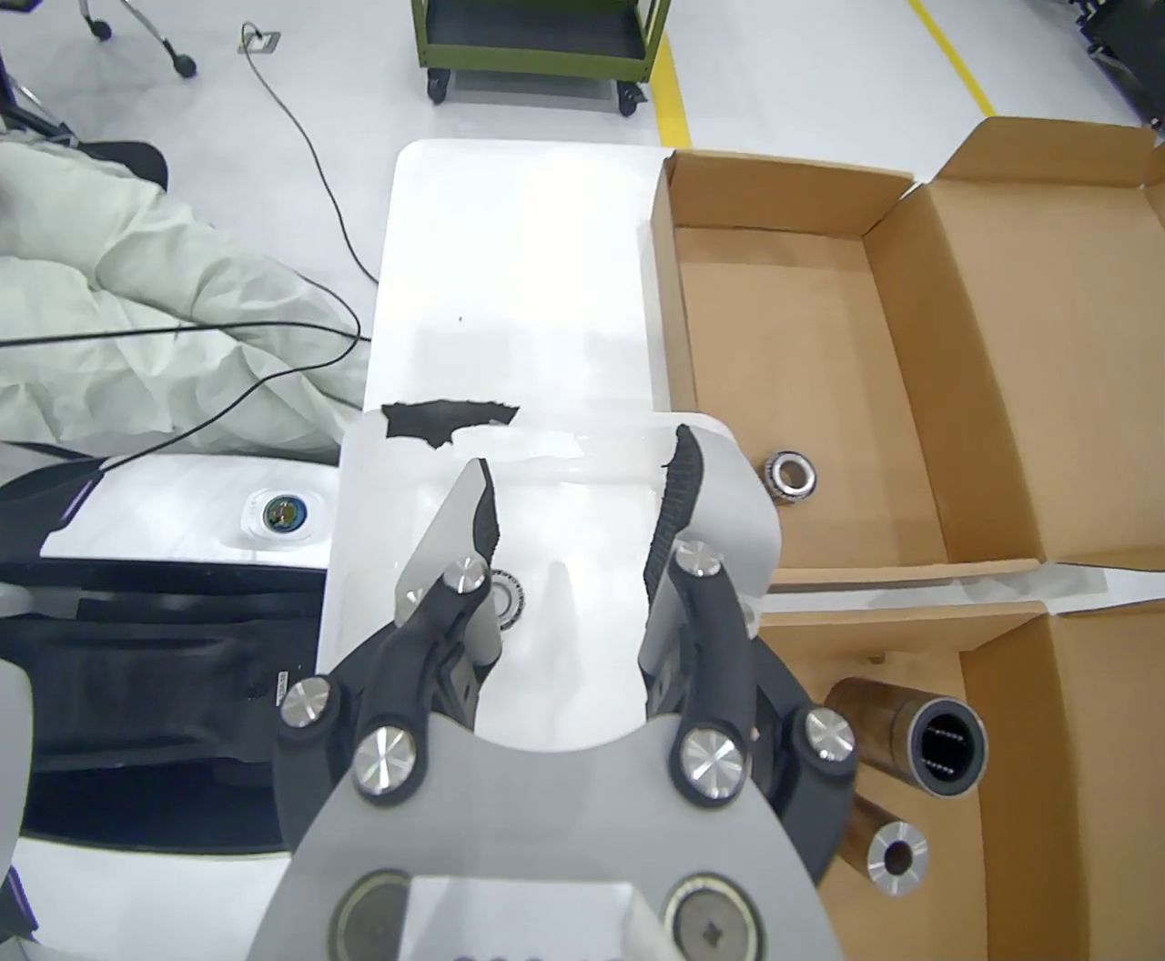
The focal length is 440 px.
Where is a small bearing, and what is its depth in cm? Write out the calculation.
Position in the image: (790, 479)
Edge pixels: (777, 452), (801, 500)
Size in pixels = sqrt((801 - 777)^2 + (500 - 452)^2) = 54 px
Physical size ≈ 3.6 cm
Distance from the camera = focal length * physical size / size in pixels = 440 * 3.6 / 54 = 29.3 cm
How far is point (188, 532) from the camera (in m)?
0.497
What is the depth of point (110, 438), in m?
0.511
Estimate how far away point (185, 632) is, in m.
0.519
